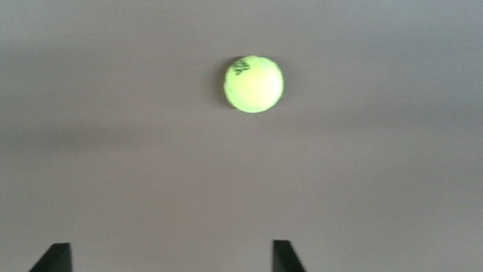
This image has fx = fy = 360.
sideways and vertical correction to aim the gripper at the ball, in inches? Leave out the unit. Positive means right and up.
[3, 3]

